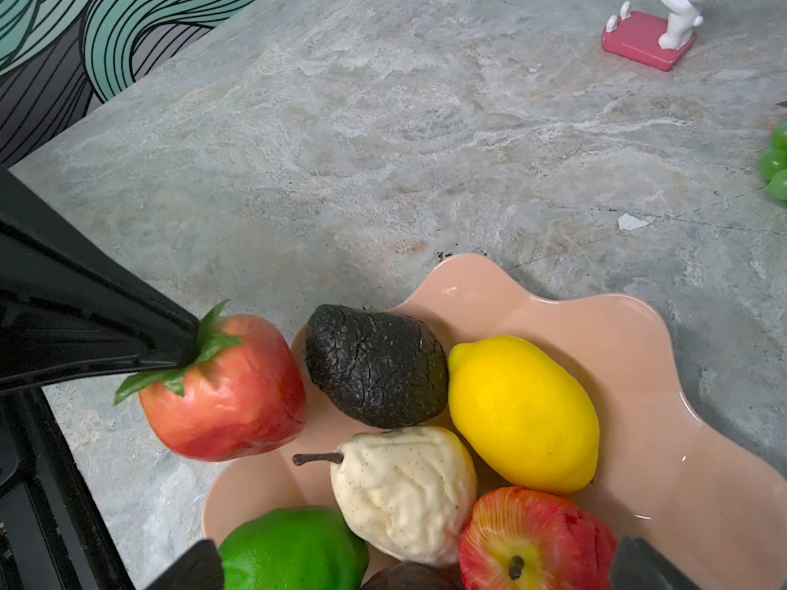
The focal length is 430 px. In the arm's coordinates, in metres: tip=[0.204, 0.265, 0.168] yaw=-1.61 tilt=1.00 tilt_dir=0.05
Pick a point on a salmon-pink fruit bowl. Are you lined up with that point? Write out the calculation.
Salmon-pink fruit bowl: pixel (645, 339)
Spot straight below the gripper: (447, 571)
Offset right in the image ≈ 0.105 m
Offset up in the image ≈ 0.094 m
Image right, in the arm's axes = (cos(yaw), sin(yaw)) = (cos(-1.61), sin(-1.61)) = (-0.039, -0.999)
Image up, in the arm's axes = (-sin(yaw), cos(yaw)) = (0.999, -0.039)
Move = offset right × image right + offset up × image up = 0.105 × (-0.039, -0.999) + 0.094 × (0.999, -0.039) = (0.090, -0.109) m
Goal = tip + move = (0.204, 0.265) + (0.090, -0.109) = (0.294, 0.156) m
Distance to move = √(0.090² + (-0.109)²) = 0.141 m
Lined up (within 0.02 m)? 0.141 ≥ 0.02, so no
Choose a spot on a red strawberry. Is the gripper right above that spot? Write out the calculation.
Red strawberry: pixel (225, 398)
Spot straight below the gripper: (447, 571)
Offset right in the image ≈ -0.072 m
Offset up in the image ≈ 0.051 m
Image right, in the arm's axes = (cos(yaw), sin(yaw)) = (cos(-1.61), sin(-1.61)) = (-0.039, -0.999)
Image up, in the arm's axes = (-sin(yaw), cos(yaw)) = (0.999, -0.039)
Move = offset right × image right + offset up × image up = -0.072 × (-0.039, -0.999) + 0.051 × (0.999, -0.039) = (0.054, 0.070) m
Goal = tip + move = (0.204, 0.265) + (0.054, 0.070) = (0.258, 0.335) m
Distance to move = √(0.054² + 0.070²) = 0.088 m
Lined up (within 0.02 m)? 0.088 ≥ 0.02, so no
